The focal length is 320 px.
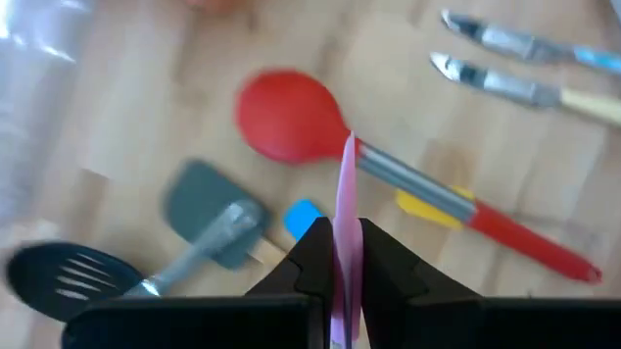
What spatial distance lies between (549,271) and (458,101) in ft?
0.540

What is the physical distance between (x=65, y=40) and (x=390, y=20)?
26.7 cm

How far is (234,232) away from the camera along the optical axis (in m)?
0.256

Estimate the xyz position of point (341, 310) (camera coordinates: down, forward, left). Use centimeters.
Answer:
(3.5, 8.1, -0.8)

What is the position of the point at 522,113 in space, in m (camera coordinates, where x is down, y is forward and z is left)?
(-0.051, 0.257, -0.175)

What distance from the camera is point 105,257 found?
250mm

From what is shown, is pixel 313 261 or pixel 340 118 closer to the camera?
pixel 313 261

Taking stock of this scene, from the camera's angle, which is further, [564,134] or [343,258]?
[564,134]

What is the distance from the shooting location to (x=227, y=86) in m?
0.261

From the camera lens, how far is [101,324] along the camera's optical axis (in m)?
0.036

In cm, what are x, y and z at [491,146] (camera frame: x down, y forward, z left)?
(-2.3, 26.0, -15.0)

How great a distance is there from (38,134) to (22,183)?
44mm

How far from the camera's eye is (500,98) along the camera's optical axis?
25.7 centimetres

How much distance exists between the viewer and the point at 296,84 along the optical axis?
23.3 centimetres

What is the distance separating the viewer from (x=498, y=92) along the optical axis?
0.256 meters

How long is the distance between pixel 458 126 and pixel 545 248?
11.9 centimetres

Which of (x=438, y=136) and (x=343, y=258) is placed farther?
(x=438, y=136)

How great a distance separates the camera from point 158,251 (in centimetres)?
26.8

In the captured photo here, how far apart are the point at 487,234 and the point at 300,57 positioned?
0.677 feet

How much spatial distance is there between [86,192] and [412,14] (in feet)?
1.011

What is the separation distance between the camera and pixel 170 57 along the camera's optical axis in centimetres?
26.0

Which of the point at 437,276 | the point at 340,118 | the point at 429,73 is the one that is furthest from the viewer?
the point at 429,73

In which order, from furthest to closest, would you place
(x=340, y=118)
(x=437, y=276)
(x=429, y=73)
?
(x=429, y=73), (x=340, y=118), (x=437, y=276)
